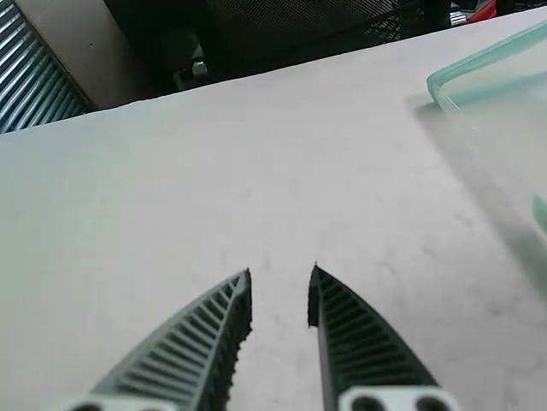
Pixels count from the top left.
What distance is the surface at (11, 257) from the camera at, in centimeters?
33.1
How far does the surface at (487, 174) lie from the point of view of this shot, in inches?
10.4
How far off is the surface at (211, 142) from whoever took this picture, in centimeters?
36.9
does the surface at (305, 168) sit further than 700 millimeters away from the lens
Nope.
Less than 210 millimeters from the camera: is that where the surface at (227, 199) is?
Nope.
